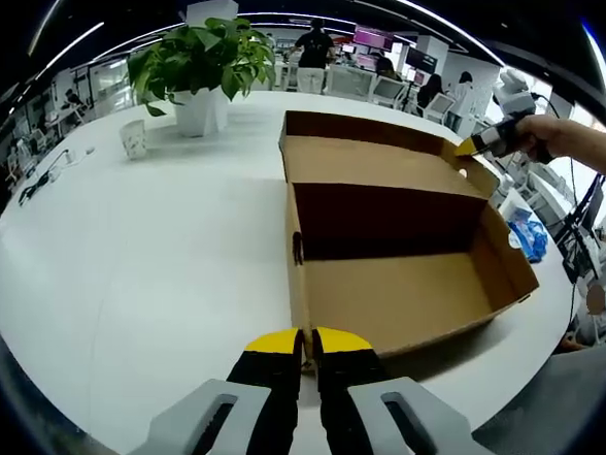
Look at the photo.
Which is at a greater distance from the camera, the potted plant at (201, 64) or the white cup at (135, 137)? white cup
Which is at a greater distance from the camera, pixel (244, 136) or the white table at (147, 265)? pixel (244, 136)
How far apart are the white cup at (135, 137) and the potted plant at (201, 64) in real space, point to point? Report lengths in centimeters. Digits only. 22.0
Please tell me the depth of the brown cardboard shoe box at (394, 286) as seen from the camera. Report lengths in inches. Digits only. 8.3
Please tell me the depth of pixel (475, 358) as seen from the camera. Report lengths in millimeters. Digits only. 165
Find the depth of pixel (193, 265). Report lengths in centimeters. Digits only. 22.7
